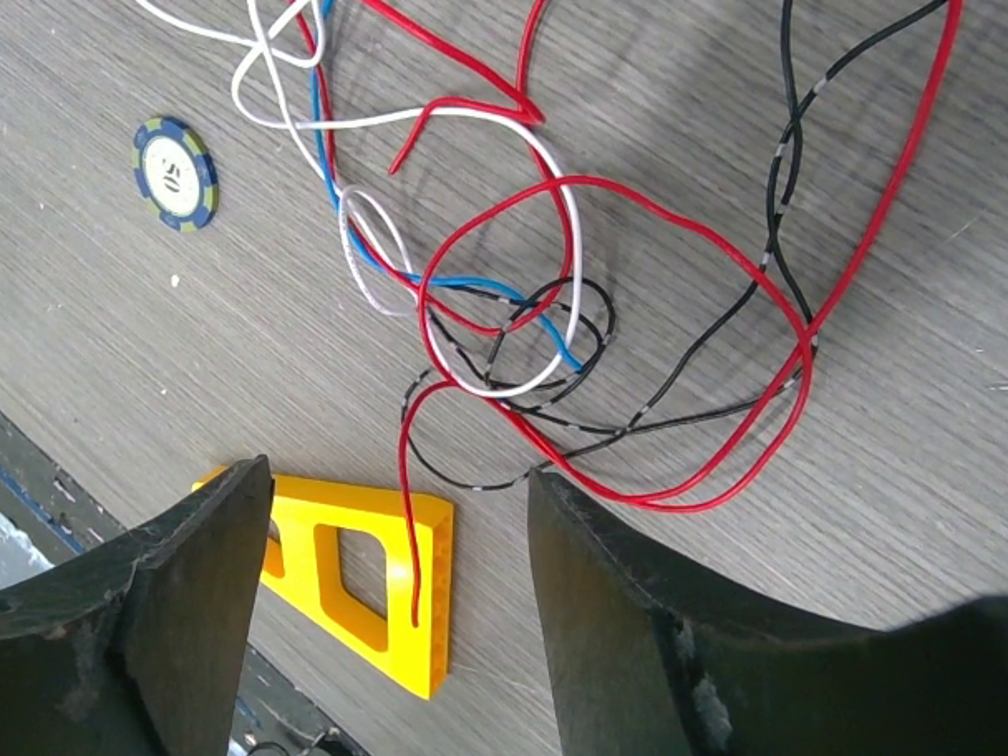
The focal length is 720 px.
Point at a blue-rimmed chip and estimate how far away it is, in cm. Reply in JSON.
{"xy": [174, 173], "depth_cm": 25.1}
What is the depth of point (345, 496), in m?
0.274
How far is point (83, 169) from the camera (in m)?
0.283
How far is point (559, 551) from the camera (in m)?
0.118
